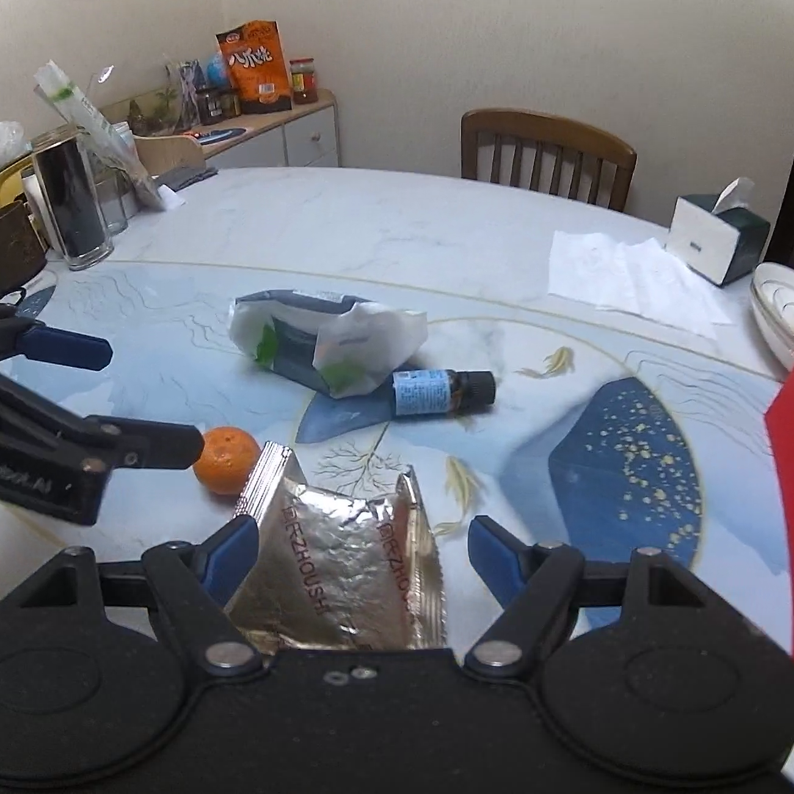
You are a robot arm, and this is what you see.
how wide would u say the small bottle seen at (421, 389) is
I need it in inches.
1.0
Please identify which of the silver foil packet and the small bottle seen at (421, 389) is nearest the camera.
silver foil packet
